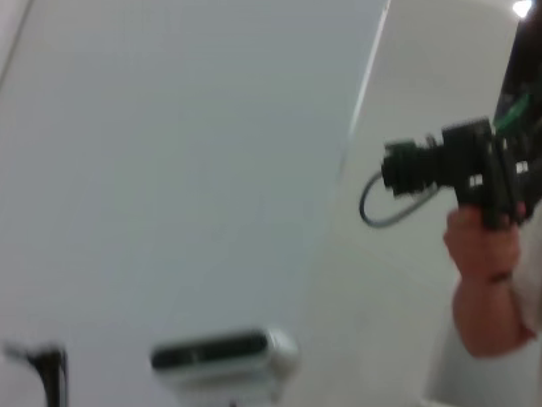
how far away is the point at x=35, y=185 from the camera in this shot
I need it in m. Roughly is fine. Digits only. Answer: 0.87
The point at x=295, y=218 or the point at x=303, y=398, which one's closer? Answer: point at x=295, y=218
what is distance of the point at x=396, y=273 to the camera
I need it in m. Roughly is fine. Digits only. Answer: 2.00
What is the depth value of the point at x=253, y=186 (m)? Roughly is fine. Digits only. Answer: 0.88
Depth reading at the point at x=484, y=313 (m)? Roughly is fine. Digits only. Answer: 1.02
